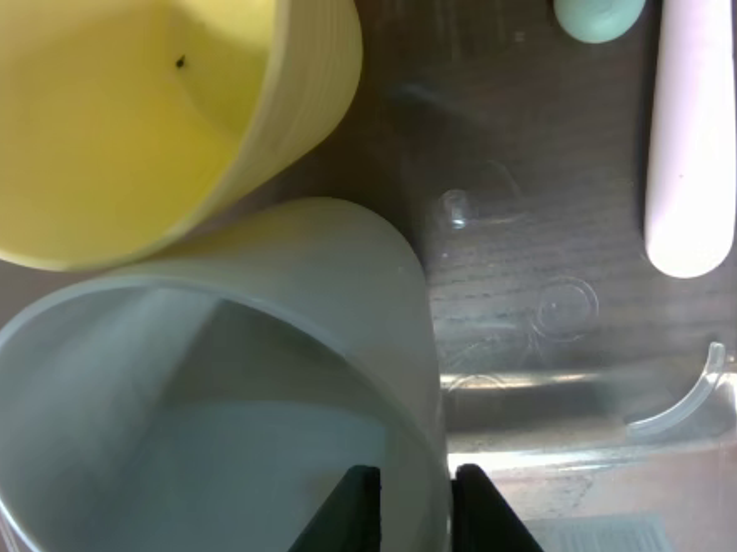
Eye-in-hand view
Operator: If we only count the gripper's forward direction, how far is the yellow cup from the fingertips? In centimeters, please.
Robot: ~2.7 centimetres
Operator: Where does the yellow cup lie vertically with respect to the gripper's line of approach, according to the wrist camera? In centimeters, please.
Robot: up 5.5 centimetres
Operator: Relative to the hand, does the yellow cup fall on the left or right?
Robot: left
